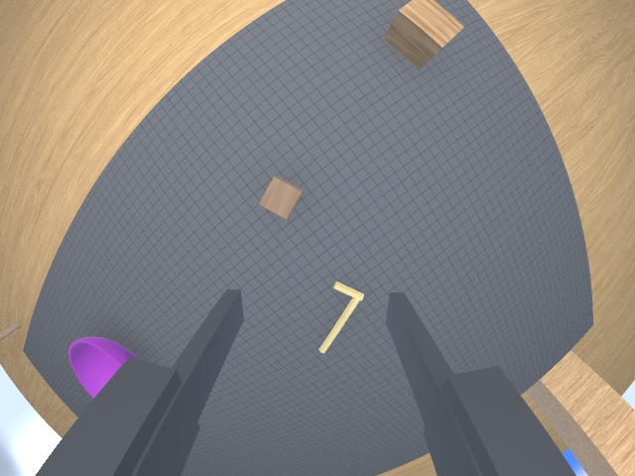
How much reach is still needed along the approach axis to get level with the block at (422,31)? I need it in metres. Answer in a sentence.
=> Moving straight along its axis, the tool tip reaches the level of the block at (422,31) after 0.074 metres.
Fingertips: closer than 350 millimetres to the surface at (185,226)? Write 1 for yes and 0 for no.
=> 1
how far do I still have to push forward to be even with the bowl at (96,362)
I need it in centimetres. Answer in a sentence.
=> The forward distance from the fingertips along the tool axis to the bowl at (96,362) is 10.2 centimetres.
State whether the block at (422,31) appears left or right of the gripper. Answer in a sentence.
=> With respect to the fingers, the block at (422,31) is located on the right.
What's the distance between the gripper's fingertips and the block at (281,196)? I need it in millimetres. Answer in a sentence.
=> The separation between the fingertips and the block at (281,196) measures 108 millimetres.
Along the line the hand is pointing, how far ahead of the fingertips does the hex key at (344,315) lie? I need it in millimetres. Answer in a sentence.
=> To be level with the hex key at (344,315), the gripper must still advance 113 millimetres.
